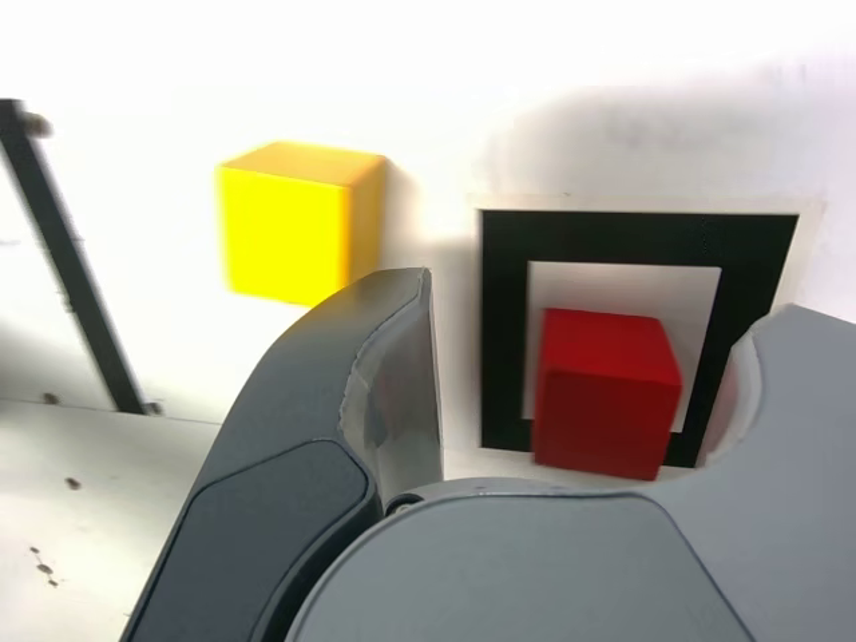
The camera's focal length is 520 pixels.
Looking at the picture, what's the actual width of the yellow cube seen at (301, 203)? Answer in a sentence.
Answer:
The real width of the yellow cube seen at (301, 203) is roughly 5.1 cm.
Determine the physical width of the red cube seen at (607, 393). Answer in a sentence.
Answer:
The width across the red cube seen at (607, 393) works out to 4.1 cm.
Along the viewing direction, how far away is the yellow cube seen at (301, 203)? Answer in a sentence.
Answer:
Relative to the camera, the yellow cube seen at (301, 203) sits at a depth of 14.6 cm.
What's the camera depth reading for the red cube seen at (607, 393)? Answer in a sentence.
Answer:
The distance between the camera and the red cube seen at (607, 393) comes out to 15.8 cm.
